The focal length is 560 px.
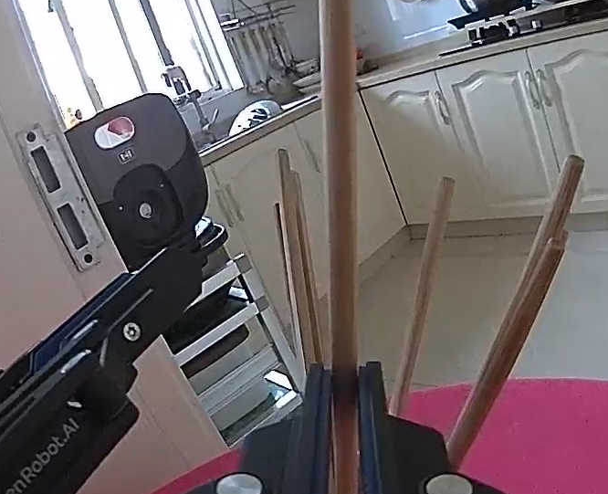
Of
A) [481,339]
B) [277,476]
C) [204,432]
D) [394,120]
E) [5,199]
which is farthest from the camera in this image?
[394,120]

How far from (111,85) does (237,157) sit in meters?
0.880

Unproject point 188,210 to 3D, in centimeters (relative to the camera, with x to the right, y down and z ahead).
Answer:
(-20.7, -6.5, 100.0)

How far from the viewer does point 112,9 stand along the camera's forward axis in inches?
96.05

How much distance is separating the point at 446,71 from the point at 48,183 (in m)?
2.056

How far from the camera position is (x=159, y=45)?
2.604 metres

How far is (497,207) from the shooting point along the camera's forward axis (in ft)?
7.881

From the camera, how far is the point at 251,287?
3.597ft

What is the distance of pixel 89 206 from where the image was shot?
1.664ft

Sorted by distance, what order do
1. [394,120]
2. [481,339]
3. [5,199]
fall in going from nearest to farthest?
[5,199]
[481,339]
[394,120]

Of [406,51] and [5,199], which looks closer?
[5,199]

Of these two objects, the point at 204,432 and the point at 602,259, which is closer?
the point at 204,432

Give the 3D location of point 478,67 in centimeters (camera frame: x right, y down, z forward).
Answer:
(70.2, -73.1, 214.2)

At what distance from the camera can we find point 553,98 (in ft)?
6.543

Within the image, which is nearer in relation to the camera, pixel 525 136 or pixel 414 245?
pixel 525 136

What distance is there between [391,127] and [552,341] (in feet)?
4.317

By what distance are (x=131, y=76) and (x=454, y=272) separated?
173.6 centimetres

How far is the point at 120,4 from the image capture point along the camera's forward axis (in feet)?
8.164

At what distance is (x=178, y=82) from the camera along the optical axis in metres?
2.642

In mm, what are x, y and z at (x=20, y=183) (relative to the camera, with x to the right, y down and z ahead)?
(-256, -55, 464)

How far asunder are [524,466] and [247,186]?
187.7 centimetres

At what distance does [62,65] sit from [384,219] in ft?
5.509

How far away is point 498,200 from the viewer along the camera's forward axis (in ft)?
7.799
